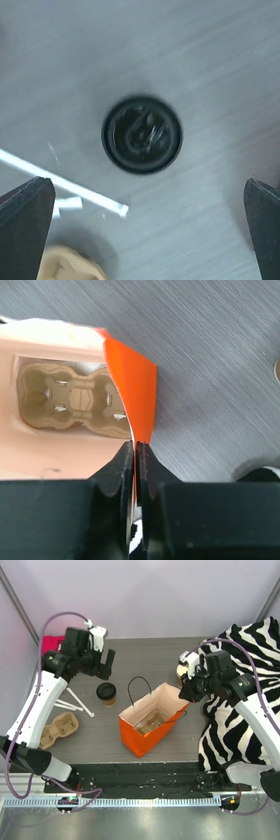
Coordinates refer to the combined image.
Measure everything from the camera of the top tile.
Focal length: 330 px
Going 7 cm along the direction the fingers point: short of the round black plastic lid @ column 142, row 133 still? yes
